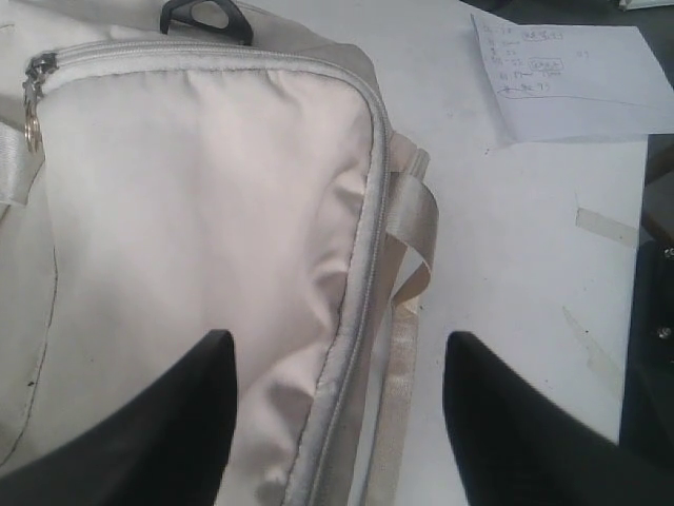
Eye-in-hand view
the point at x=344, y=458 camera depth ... 16.9 cm
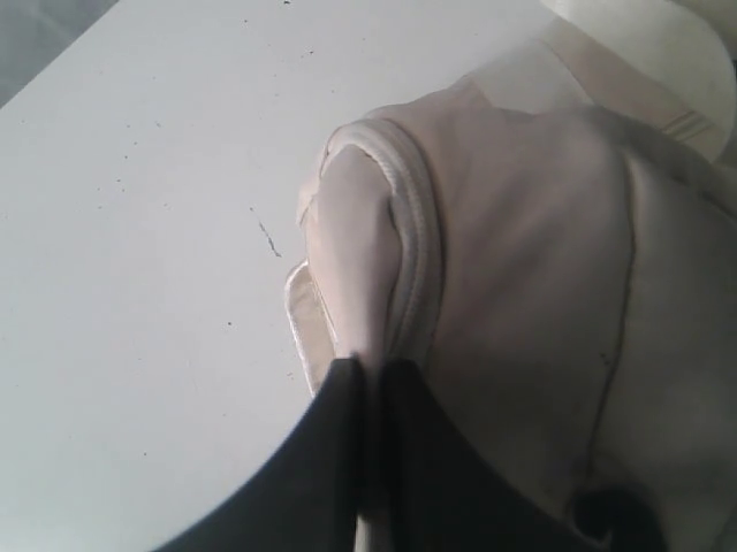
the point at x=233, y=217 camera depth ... 37.5 cm
